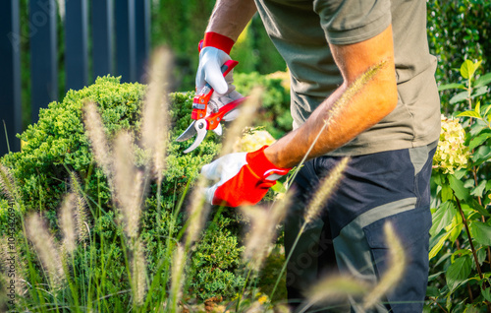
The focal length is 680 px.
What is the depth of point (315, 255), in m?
1.302
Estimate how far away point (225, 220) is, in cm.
131.3
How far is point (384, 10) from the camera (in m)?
0.966
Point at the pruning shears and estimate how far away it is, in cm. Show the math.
Pixel: (209, 112)
Endpoints: (186, 153), (238, 62)
Size in the image = √((238 − 186)² + (153 − 62)²) = 105 px
Physical size ≈ 19.8 cm
Depth = focal length × physical size ÷ size in the image = 680 × 19.8 ÷ 105 = 128.2 cm
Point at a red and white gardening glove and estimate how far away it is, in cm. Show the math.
Pixel: (241, 178)
Endpoints: (204, 190), (290, 168)
Size in the image = √((290 − 204)² + (190 − 168)²) = 89 px
Physical size ≈ 14.8 cm
Depth = focal length × physical size ÷ size in the image = 680 × 14.8 ÷ 89 = 113.1 cm
